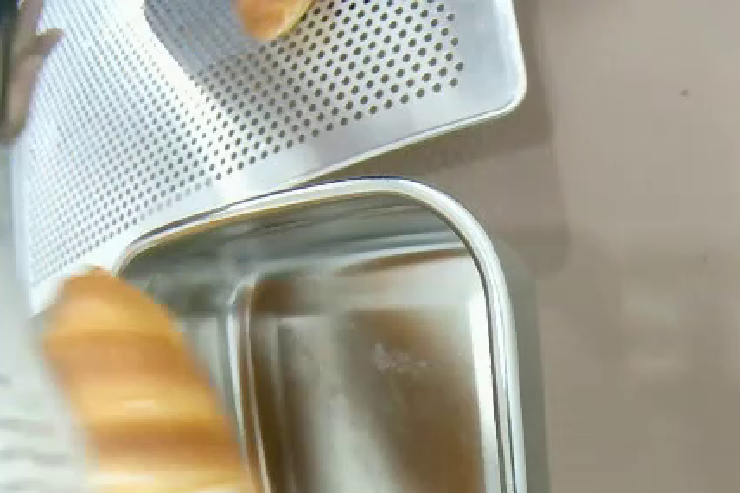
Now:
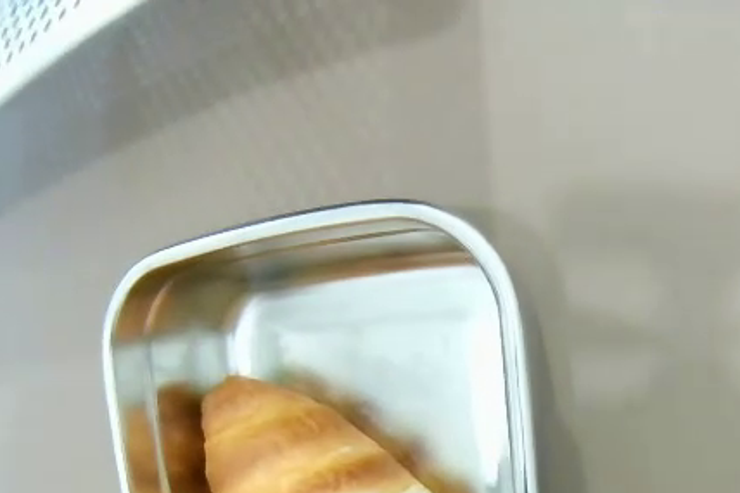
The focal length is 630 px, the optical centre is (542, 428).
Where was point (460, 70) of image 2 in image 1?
[529, 204]
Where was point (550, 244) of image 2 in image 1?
[581, 316]
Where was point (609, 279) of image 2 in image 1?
[614, 337]
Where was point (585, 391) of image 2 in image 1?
[598, 403]
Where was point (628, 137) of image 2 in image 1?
[628, 253]
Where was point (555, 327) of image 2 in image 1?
[582, 365]
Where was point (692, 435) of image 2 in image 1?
[661, 430]
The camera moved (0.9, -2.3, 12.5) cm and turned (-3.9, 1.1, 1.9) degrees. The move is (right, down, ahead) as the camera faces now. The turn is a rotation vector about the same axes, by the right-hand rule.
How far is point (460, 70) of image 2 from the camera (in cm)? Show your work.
Same point in image 1: (529, 204)
Lens distortion: too large to triangulate
Estimated depth ≈ 17.0 cm
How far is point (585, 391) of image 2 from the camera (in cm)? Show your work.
Same point in image 1: (598, 403)
Lens distortion: small
Corrected for the turn = (598, 403) rotated by (3.9, -1.1, -1.9) degrees = (585, 358)
Parallax in y = 358 − 391 = -33 px
Pixels from centre = 358 − 428 = -70 px
Depth = (focal length × move down − pixels from centre × move ahead) / parallax = (630 × (-2.3) − (-70) × 12.5) / (-33) = (-1449 − (-875)) / (-33) = -574 / (-33) = 17.4 cm
